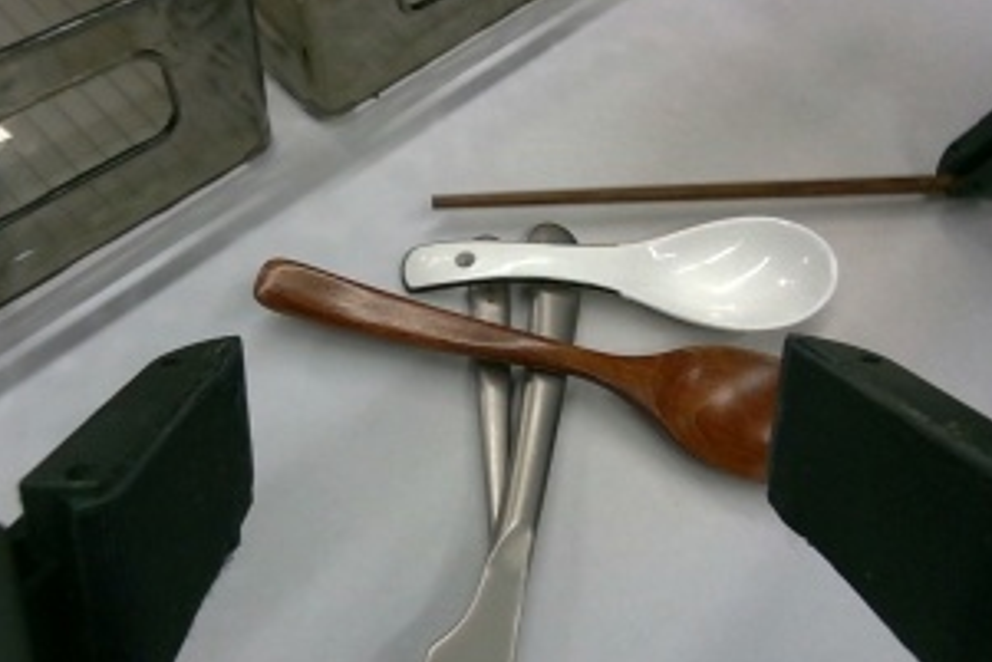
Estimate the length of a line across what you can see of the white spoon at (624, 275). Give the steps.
Actual span ≈ 13.4 cm
Opposite edges: (403, 275), (835, 275)
Span in pixels = 835 - 403 = 432 px
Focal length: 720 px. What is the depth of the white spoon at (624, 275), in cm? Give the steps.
Depth = focal length * actual span / span in pixels = 720 * 13.4 / 432 = 22.3 cm
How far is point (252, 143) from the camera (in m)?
0.240
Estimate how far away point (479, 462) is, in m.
0.206
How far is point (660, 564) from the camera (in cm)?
19.7
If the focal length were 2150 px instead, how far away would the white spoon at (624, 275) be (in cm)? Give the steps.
Depth = focal length * actual span / span in pixels = 2150 * 13.4 / 432 = 66.7 cm
